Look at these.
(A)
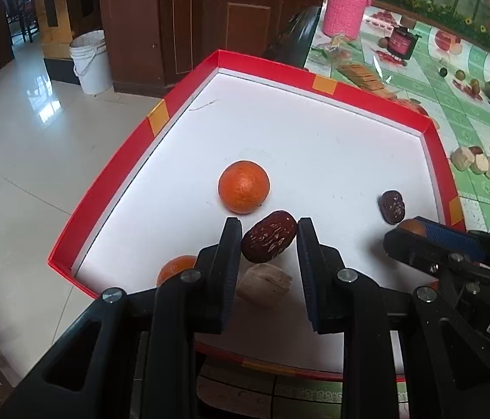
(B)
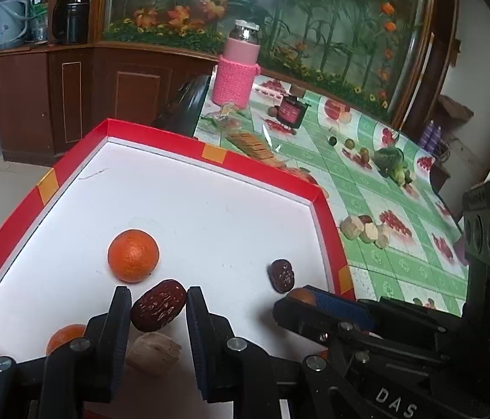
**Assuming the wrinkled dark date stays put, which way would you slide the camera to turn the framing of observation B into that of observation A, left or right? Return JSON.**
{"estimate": "left"}

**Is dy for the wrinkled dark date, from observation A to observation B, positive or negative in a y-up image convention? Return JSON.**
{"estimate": "negative"}

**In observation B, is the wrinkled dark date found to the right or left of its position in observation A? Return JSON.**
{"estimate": "left"}

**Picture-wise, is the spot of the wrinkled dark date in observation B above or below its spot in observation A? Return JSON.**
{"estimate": "below"}

